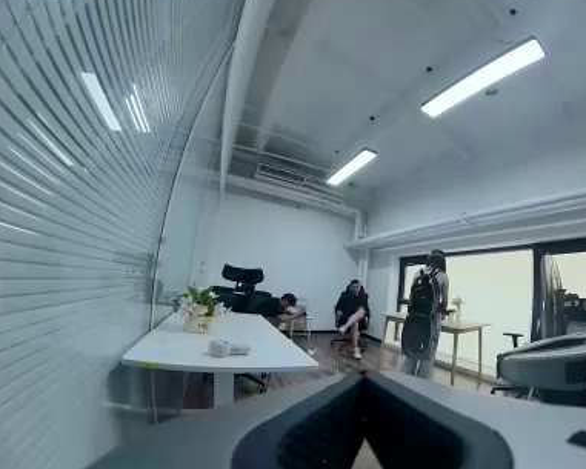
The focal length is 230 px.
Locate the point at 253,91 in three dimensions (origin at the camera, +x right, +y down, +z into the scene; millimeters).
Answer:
(-631, -1977, 3076)

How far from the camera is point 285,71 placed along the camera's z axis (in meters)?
2.515

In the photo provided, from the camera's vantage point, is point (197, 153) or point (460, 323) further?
point (460, 323)

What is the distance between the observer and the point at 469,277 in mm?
2779

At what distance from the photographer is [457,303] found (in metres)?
2.360

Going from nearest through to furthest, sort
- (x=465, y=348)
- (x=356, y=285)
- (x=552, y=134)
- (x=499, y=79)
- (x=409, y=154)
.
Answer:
1. (x=499, y=79)
2. (x=552, y=134)
3. (x=465, y=348)
4. (x=409, y=154)
5. (x=356, y=285)

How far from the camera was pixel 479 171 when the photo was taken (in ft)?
8.304

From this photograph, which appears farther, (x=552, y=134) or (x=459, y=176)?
(x=459, y=176)

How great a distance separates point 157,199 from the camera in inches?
35.76

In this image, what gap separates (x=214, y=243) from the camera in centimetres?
440.9

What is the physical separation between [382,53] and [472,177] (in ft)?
6.884

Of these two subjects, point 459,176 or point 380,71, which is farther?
point 459,176

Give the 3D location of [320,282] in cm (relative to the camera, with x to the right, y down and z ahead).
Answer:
(56.7, 101.7, 486.5)

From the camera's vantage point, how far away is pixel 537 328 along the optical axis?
1.626 metres

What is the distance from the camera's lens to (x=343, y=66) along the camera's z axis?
2.314m

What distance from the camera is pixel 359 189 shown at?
4.942 metres

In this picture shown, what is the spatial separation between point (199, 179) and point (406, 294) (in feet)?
12.987

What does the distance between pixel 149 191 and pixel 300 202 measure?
14.199 feet

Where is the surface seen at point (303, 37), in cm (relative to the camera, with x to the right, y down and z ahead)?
(-0.7, -199.9, 202.3)

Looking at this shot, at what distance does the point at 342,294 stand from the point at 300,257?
49.24 inches

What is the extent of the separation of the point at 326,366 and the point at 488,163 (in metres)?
3.604

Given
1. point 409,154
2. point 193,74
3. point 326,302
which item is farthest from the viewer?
point 326,302

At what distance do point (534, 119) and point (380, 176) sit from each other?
9.137 ft
